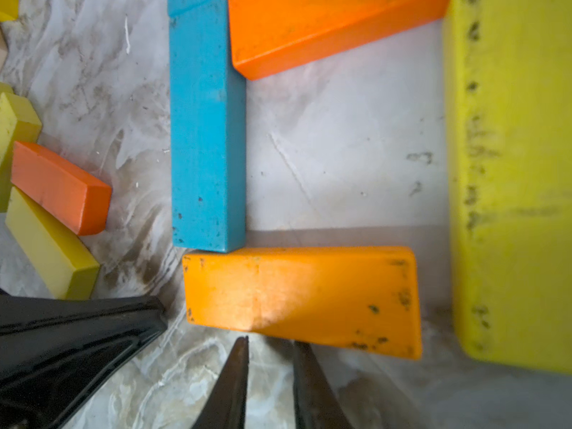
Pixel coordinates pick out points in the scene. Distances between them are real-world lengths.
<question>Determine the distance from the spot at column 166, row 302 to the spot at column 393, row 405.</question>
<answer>Around 10.9 centimeters.</answer>
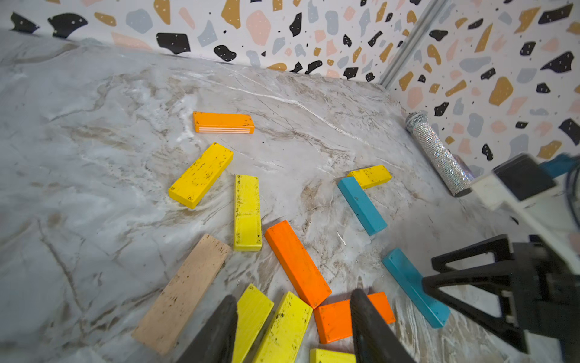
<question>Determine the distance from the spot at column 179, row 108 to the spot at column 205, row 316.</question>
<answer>Around 26.5 centimeters.</answer>
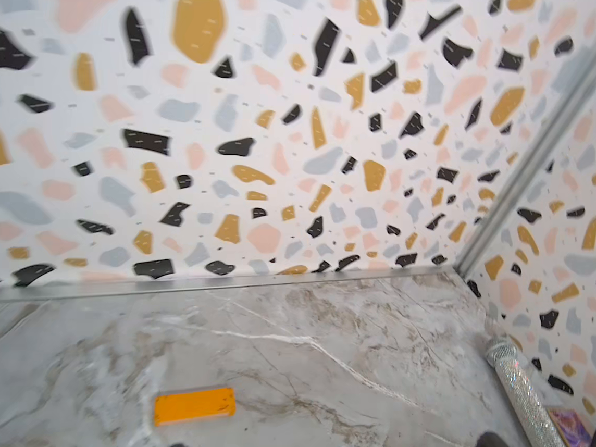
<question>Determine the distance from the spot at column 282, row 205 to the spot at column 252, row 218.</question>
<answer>Around 5.0 centimeters.</answer>
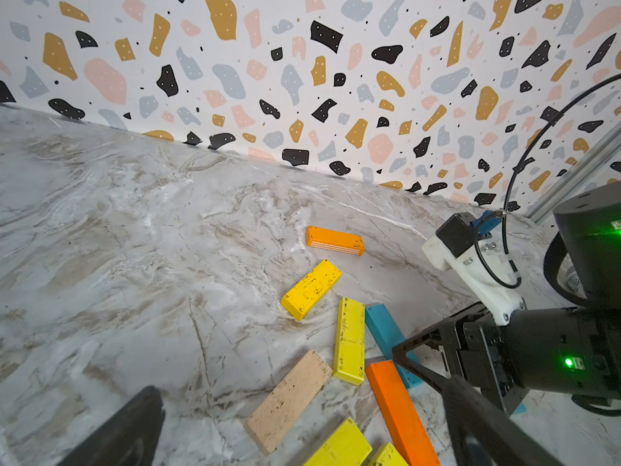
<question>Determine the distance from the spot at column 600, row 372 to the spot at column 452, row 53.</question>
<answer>Around 47.9 centimeters.</answer>
